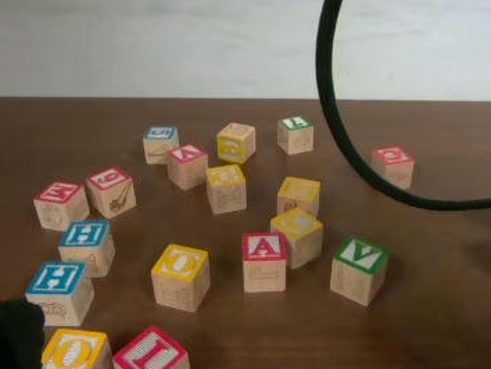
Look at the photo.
Q: Should the end effector go left or right so it's aligned with the cube at column 361, row 258?
A: right
Q: Tell me which way, left or right, the TCP should go for the yellow corner block at column 182, row 261.
A: left
Q: Given the gripper's current pointing direction, how far ahead of the fingertips is the yellow corner block at column 182, row 261 (millimetres)?
A: 175
